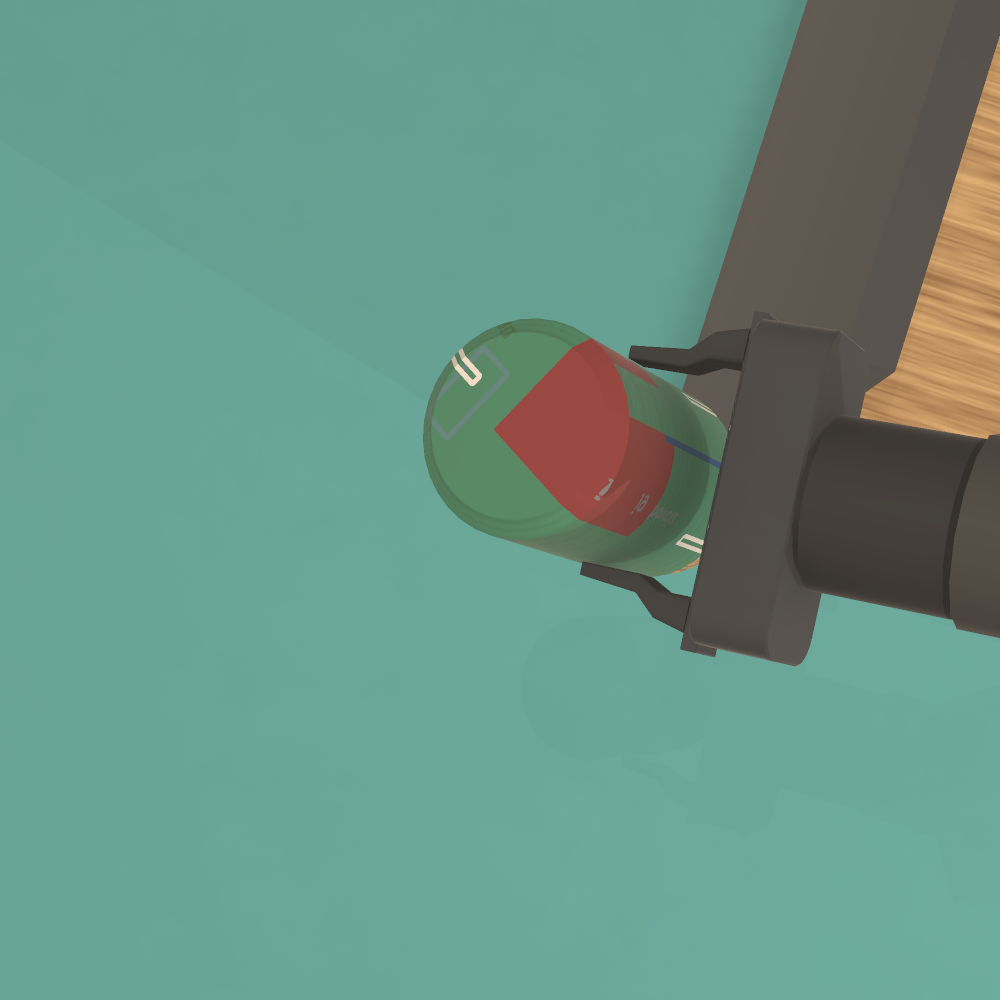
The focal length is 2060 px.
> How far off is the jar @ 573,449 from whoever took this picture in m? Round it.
0.7 m
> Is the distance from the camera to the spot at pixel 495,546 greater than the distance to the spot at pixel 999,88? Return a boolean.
True
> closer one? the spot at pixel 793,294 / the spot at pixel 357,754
The spot at pixel 793,294
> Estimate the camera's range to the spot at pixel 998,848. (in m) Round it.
1.7 m
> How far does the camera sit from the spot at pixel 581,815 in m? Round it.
1.7 m
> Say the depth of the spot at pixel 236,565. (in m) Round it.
1.7 m
